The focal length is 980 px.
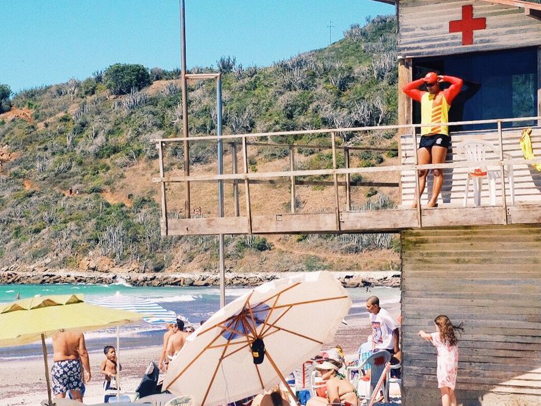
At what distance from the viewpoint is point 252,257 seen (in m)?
62.1

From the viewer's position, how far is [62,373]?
11.5 metres

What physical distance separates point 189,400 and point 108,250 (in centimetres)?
5676

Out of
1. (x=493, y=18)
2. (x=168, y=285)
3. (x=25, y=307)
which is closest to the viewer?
(x=25, y=307)

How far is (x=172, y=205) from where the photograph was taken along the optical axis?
207ft

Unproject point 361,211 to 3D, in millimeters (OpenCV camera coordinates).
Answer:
(1120, 109, 12008)

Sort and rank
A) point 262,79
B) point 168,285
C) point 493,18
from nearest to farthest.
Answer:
point 493,18
point 168,285
point 262,79

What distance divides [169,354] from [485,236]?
15.7ft

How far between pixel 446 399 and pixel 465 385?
778mm

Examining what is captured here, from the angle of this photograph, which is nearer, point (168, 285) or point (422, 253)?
point (422, 253)

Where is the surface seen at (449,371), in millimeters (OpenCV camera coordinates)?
(2165, 2033, 11754)

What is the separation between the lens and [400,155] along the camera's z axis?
43.0 ft

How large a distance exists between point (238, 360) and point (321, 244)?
50514mm

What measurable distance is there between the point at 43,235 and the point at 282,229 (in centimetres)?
5932

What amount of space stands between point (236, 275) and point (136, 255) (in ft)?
30.5

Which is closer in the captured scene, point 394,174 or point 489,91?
point 489,91

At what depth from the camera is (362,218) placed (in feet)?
39.7

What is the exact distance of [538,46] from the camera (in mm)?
12398

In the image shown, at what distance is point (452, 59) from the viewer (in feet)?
42.9

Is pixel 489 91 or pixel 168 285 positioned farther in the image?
pixel 168 285

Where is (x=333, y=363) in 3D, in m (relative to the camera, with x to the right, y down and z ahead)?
(0.77, 1.96, 11.97)

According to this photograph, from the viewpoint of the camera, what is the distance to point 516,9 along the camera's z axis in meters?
12.5

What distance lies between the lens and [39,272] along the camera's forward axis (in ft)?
219
